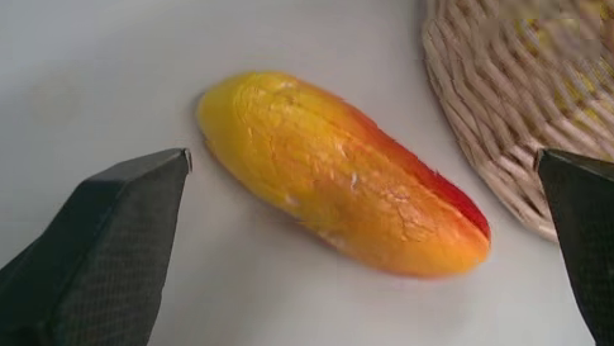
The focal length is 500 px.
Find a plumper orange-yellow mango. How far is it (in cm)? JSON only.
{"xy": [293, 142], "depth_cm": 15.7}
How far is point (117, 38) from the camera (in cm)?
18.9
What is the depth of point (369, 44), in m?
0.238
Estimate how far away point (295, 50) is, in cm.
22.0
